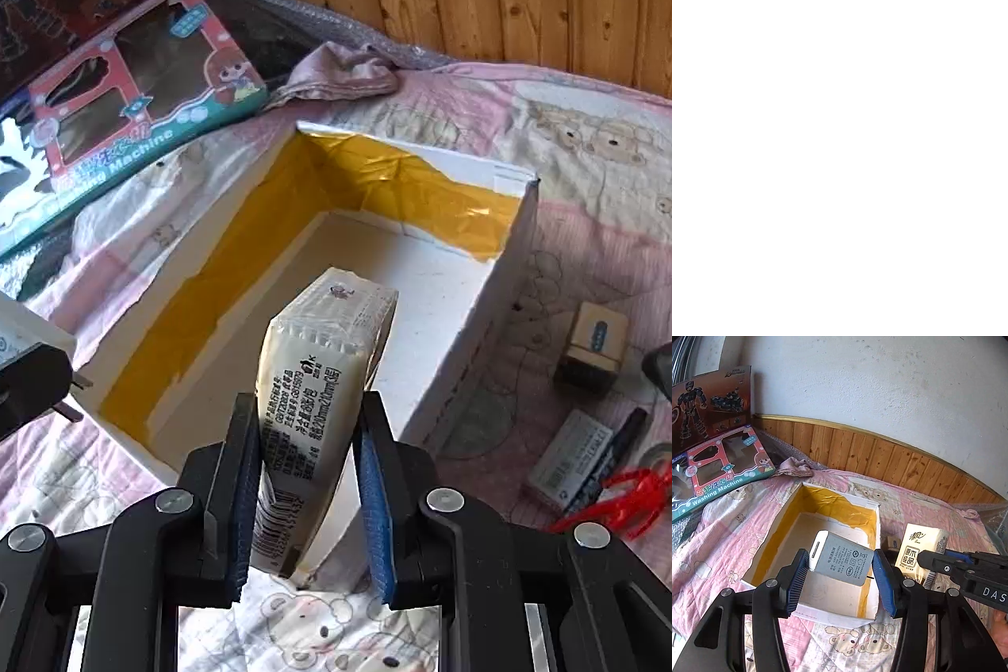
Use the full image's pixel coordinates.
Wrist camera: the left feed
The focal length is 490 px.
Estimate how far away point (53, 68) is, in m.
0.683
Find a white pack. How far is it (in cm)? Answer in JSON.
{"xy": [571, 457], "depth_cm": 28.9}
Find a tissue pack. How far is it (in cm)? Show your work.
Position in the image: (317, 383)
Edge pixels: (257, 403), (351, 435)
Size in pixels = √((351 - 257)² + (435 - 403)²) = 99 px
Physical size ≈ 2.2 cm
Distance from the camera = focal length · physical size / size in pixels = 490 · 2.2 / 99 = 10.9 cm
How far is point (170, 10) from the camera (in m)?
0.660
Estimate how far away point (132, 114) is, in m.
0.634
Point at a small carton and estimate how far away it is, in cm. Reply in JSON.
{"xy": [595, 347], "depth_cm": 30.3}
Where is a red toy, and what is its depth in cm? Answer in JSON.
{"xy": [639, 493], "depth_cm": 24.8}
